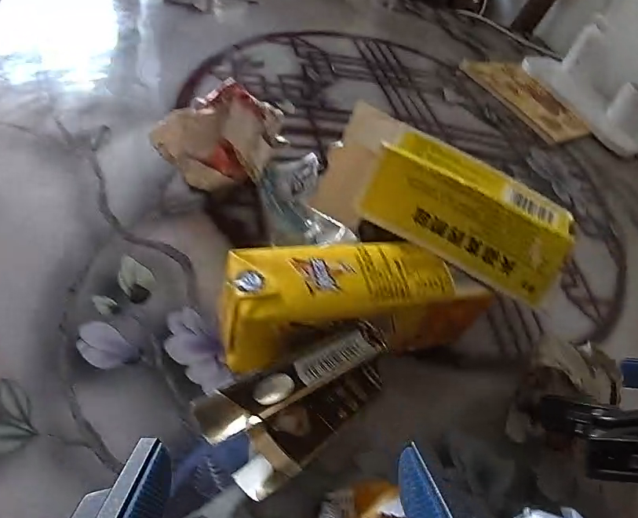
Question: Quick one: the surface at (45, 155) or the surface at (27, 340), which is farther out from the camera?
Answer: the surface at (45, 155)

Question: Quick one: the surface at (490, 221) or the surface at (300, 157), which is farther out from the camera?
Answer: the surface at (300, 157)

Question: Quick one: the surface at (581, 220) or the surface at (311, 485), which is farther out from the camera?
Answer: the surface at (581, 220)

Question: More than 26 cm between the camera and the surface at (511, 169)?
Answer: yes

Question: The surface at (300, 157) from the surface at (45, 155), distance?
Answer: 18.8 cm

